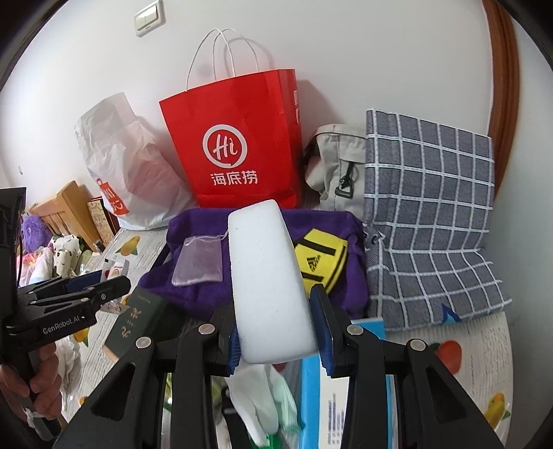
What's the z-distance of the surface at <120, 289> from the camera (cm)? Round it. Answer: 15 cm
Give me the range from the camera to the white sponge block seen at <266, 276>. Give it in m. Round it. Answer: 0.10 m
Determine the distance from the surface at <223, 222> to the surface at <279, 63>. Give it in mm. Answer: 342 mm
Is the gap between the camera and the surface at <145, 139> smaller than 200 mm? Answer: No
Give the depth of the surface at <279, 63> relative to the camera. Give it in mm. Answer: 317 mm
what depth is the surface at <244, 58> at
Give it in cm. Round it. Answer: 31 cm
